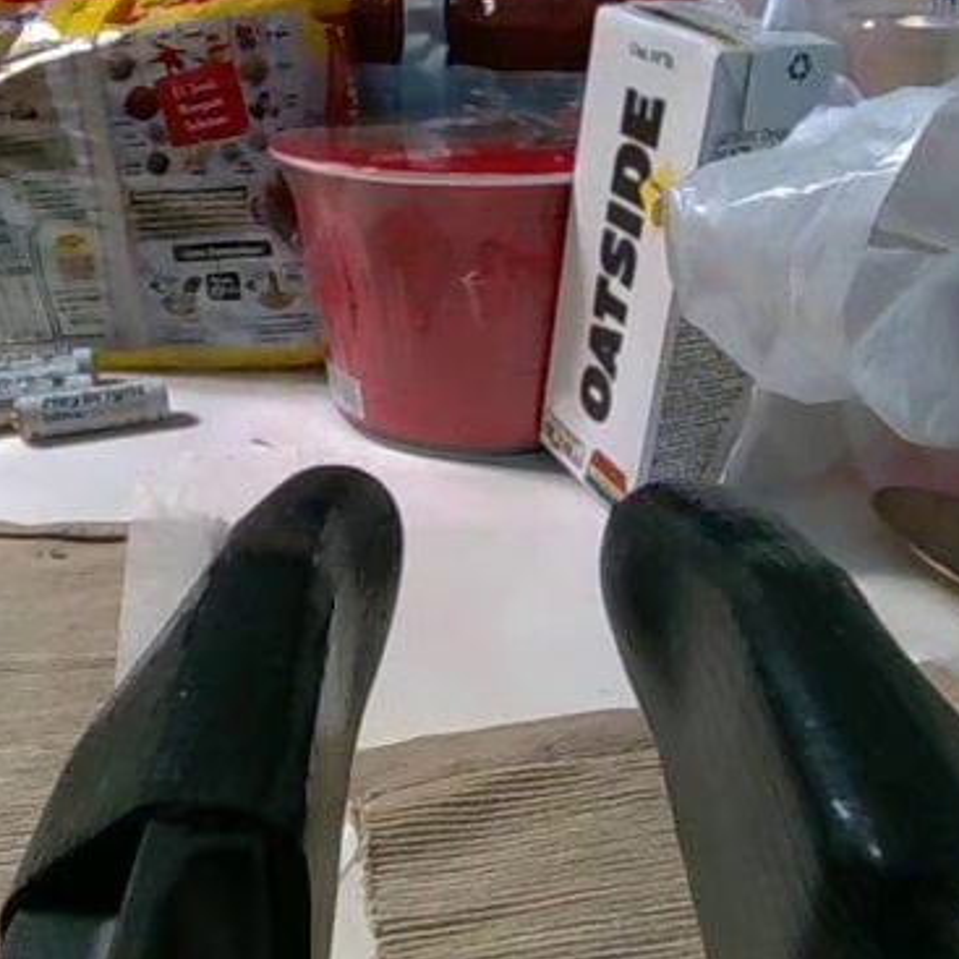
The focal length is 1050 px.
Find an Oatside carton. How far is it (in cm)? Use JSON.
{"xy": [696, 87], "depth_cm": 22.1}
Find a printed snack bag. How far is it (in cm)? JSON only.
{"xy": [97, 113], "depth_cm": 35.3}
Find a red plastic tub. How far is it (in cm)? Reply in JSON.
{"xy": [435, 223], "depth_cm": 28.3}
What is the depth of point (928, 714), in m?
0.064
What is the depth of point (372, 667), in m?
0.100
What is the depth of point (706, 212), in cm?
18.9
